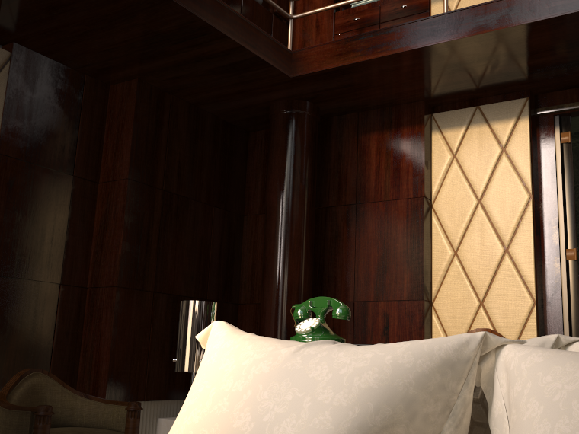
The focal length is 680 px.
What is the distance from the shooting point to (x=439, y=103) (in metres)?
4.13

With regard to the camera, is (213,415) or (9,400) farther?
(9,400)

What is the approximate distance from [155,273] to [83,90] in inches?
44.9

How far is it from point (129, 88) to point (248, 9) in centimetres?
112

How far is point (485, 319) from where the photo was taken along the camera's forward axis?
370 cm

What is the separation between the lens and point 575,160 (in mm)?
5139

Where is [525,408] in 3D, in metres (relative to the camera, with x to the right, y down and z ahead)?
(0.27, 0.22, 0.76)

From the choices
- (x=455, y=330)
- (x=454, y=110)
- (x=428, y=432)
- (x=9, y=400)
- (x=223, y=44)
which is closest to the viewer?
(x=428, y=432)

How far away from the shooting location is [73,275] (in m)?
3.80

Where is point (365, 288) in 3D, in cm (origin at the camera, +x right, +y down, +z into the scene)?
(46, 43, 405)

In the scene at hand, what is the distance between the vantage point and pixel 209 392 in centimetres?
97

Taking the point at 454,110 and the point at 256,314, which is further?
the point at 256,314

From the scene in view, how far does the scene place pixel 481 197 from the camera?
3.86m

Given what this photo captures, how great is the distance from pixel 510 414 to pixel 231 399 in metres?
0.37

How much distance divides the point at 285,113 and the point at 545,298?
6.17 ft

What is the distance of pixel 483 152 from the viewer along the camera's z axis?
3.89 m

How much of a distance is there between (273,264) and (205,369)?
2.98 m

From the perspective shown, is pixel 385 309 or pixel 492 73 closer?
pixel 492 73

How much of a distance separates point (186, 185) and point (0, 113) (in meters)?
1.15

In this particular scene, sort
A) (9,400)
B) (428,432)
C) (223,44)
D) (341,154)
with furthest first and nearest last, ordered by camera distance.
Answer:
1. (341,154)
2. (223,44)
3. (9,400)
4. (428,432)

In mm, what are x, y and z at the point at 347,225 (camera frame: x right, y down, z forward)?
(365, 55, 4214)

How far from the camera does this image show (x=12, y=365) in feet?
11.3

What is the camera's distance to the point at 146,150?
13.1 feet
